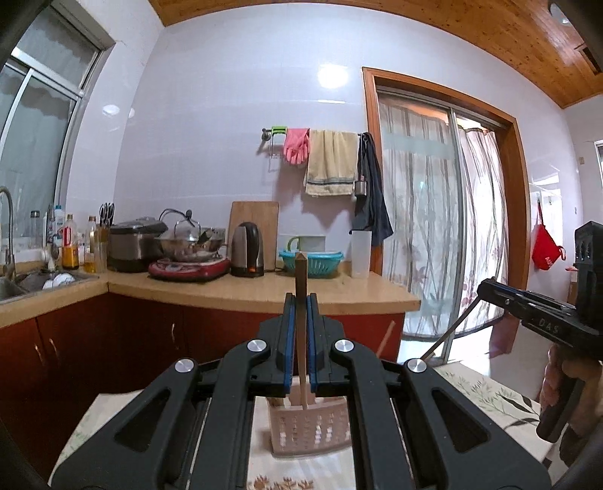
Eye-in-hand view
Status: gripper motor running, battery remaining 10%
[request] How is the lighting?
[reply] Bright, with glare on the wall
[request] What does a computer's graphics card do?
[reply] It processes and produces the images shown on the screen.
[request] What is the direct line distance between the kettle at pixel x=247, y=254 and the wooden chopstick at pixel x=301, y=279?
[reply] 851 mm
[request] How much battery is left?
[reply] The battery has 10% remaining.
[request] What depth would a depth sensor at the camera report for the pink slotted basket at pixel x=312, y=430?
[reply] 274 mm
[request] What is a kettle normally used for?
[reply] Boiling water
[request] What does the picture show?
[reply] A kitchen with a curved wooden counter holding cookware, while a black gripper holds a thin brown stick above a pale perforated basket and another hand-held gripper is at the right.
